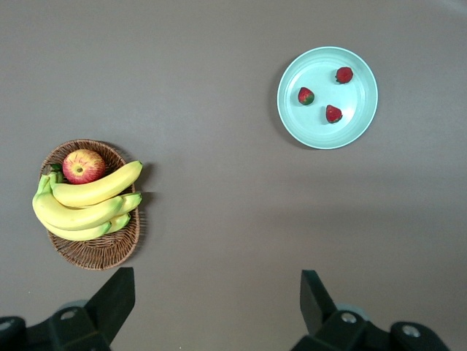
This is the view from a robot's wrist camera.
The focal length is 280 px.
Question: Given a 11 centimetres finger opening, is the plate at (311, 71) too wide?
a. No b. Yes
Answer: b

Question: Which way sideways should the small red strawberry at (344, 74) move so that it sits halfway across the photo horizontally?
a. left b. right
Answer: a

